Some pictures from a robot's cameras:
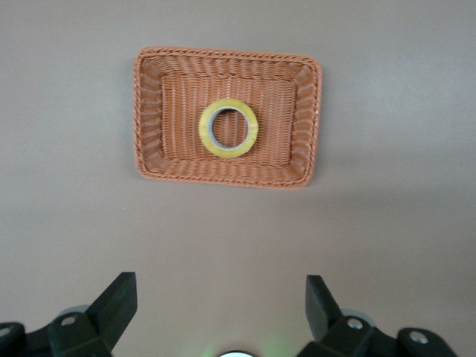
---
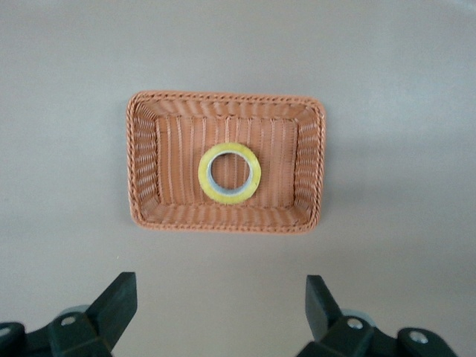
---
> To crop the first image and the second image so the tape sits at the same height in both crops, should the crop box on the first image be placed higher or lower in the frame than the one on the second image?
higher
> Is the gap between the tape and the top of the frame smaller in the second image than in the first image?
no
